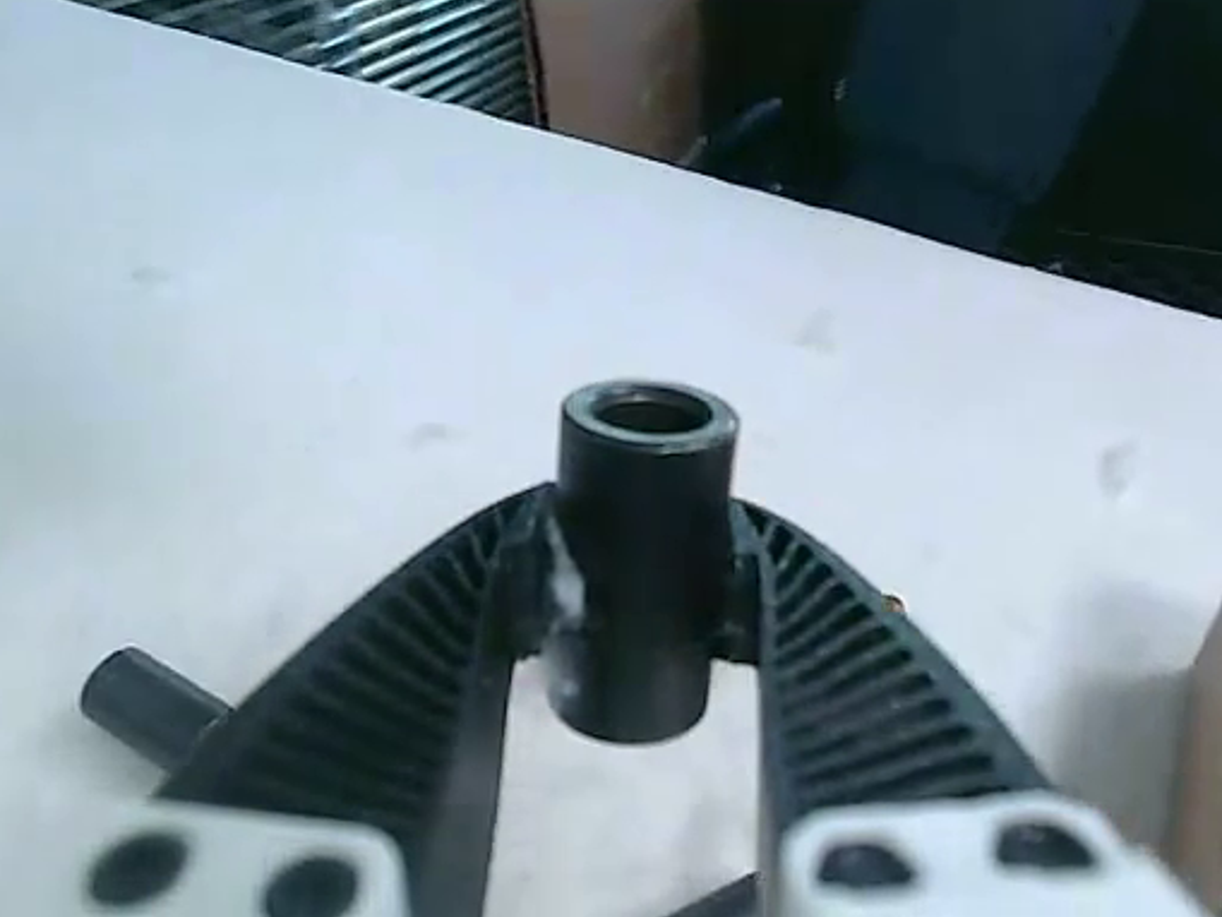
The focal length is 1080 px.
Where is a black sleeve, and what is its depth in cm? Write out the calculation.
Position in the image: (644, 536)
Endpoints: (626, 743), (655, 382)
Apparent size = √((655 − 626)² + (743 − 382)²) = 362 px
Actual size ≈ 4.1 cm
Depth = focal length × actual size ÷ apparent size = 1080 × 4.1 ÷ 362 = 12.2 cm
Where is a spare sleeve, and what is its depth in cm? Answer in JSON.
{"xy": [147, 699], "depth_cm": 23.5}
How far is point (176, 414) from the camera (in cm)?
33.7
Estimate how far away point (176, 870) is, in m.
0.072
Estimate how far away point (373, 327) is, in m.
0.381
